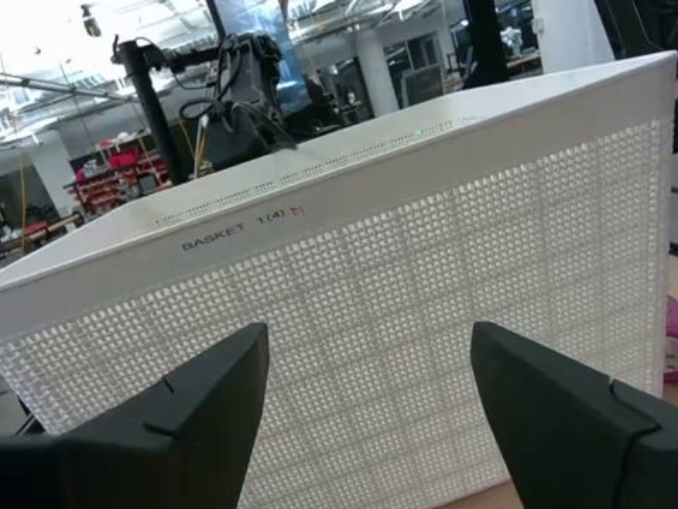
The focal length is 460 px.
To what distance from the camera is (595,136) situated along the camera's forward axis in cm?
16.9

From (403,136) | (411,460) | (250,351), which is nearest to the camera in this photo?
(250,351)

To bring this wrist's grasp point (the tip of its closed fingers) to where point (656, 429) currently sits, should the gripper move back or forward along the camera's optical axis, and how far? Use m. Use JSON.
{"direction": "back", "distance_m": 0.051}

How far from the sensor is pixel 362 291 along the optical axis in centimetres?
17.2

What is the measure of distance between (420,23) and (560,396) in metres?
4.997

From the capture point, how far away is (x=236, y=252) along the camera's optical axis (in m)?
0.156

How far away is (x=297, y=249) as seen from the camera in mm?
161

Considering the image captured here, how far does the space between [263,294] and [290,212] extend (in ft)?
0.104

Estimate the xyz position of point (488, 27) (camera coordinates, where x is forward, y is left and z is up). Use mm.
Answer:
(691, -224, 341)

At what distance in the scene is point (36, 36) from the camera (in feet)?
13.658

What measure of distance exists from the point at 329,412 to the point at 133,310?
89mm

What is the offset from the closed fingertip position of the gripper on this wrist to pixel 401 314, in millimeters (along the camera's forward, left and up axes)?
(70, -16, -3)

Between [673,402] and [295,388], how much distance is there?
0.873 ft

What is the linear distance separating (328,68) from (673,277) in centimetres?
439.4

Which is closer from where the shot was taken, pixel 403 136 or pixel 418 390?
pixel 418 390

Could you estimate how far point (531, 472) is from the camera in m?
0.080

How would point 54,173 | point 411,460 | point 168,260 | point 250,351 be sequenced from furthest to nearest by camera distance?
1. point 54,173
2. point 411,460
3. point 168,260
4. point 250,351

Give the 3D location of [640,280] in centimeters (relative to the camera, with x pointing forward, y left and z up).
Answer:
(19.8, -13.0, -1.1)

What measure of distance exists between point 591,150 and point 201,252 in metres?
0.146

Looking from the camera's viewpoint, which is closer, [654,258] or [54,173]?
[654,258]

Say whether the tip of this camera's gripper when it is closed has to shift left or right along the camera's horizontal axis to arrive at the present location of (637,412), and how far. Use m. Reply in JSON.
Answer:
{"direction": "right", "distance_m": 0.033}

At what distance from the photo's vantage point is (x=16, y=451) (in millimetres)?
34

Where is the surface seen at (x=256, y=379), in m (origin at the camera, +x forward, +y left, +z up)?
(0.092, 0.017, -0.025)

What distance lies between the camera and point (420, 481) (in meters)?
0.217

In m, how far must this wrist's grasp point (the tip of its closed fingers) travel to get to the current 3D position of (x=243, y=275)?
0.067

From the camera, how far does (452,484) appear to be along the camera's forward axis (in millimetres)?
224

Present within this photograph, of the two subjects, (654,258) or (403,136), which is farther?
(403,136)
